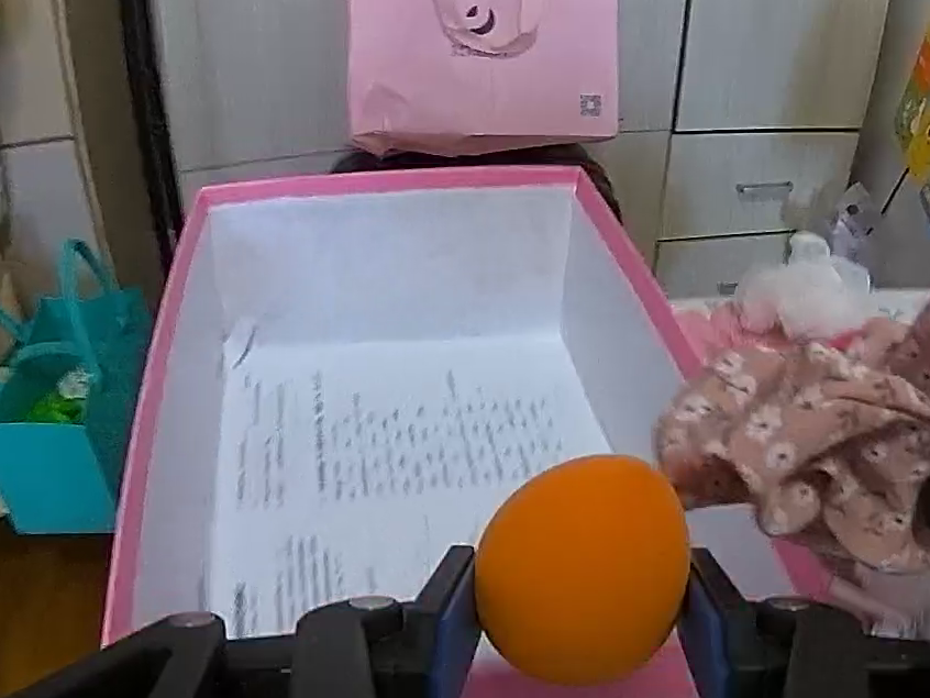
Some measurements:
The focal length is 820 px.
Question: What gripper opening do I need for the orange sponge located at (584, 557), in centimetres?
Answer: 4

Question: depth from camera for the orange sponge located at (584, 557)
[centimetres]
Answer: 13

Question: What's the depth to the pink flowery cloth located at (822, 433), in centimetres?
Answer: 15

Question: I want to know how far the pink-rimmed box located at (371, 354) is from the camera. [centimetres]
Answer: 45

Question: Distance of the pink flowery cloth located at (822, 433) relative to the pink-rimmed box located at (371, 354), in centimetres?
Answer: 35

